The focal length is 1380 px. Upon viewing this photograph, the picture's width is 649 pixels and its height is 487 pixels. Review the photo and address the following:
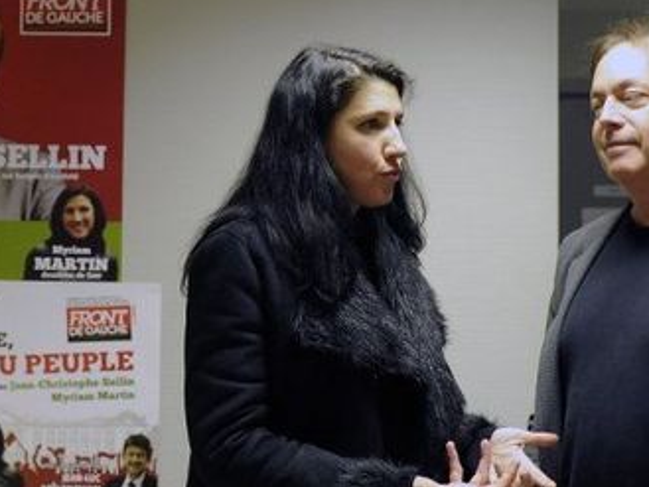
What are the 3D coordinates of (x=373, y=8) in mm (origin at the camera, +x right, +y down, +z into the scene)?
(114, -547, 3239)

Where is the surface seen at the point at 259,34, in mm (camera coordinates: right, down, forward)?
(-153, -488, 3226)

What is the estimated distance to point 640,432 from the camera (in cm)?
199

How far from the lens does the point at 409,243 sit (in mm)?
1981

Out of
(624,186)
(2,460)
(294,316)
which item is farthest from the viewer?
(2,460)

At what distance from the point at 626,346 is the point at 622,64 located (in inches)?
16.8

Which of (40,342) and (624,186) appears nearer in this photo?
(624,186)

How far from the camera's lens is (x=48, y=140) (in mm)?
3147

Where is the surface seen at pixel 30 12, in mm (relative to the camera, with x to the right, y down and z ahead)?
(-680, -535, 3164)

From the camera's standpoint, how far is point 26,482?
3.12 m

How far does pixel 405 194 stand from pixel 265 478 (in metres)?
0.51

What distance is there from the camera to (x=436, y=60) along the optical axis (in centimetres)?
324

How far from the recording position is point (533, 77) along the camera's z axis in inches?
128

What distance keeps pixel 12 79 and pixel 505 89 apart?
3.75ft

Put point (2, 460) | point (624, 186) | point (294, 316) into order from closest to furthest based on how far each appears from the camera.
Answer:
point (294, 316) < point (624, 186) < point (2, 460)

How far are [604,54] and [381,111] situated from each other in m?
0.50

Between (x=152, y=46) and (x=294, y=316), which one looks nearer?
(x=294, y=316)

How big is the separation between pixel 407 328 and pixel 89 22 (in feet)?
5.33

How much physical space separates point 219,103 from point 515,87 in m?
0.69

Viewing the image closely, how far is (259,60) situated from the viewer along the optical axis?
3226 mm

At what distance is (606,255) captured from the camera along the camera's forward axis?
2181mm

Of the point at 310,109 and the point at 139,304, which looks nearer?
the point at 310,109

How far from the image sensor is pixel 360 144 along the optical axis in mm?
1832
